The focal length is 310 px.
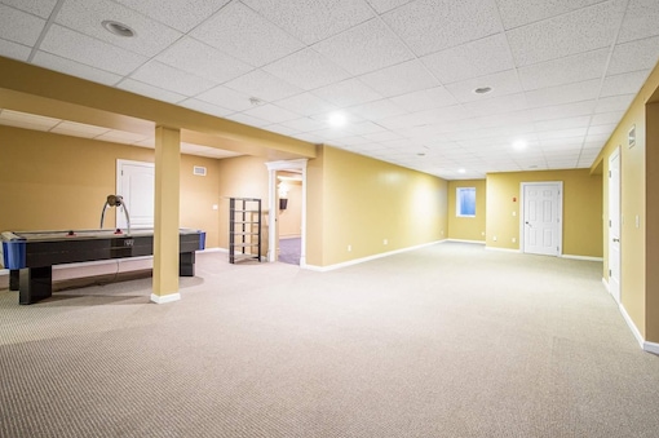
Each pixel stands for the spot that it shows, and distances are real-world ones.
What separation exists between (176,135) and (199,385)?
3205 millimetres

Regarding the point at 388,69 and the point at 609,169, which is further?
the point at 609,169

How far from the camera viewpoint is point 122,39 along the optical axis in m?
2.50

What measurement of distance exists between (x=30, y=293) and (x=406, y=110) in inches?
210

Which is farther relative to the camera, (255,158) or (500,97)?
(255,158)

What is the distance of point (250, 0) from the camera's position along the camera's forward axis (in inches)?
77.1

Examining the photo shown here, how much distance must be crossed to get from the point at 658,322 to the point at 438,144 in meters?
4.10

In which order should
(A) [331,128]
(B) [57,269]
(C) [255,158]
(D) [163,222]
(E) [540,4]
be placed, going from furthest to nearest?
1. (C) [255,158]
2. (B) [57,269]
3. (A) [331,128]
4. (D) [163,222]
5. (E) [540,4]

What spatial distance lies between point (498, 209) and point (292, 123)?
7797 millimetres

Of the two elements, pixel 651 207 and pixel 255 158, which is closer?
pixel 651 207

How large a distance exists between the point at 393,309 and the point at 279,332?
1.53 m

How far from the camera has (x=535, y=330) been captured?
3.31 m

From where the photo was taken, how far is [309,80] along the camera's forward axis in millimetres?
3149

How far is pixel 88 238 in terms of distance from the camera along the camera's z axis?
4417 mm

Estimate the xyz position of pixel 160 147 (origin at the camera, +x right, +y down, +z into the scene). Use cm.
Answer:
(-215, -91, 411)

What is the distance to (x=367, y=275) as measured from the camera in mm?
5975

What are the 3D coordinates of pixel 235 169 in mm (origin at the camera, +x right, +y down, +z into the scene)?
(-2560, -1359, 8767)

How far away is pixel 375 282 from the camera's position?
5456 millimetres

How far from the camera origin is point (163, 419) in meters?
1.94

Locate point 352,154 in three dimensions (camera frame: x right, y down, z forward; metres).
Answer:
(0.53, -1.46, 7.07)

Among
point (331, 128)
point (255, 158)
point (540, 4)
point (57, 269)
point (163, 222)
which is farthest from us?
point (255, 158)

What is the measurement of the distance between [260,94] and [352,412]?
10.5 ft

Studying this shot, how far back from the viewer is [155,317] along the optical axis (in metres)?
3.70
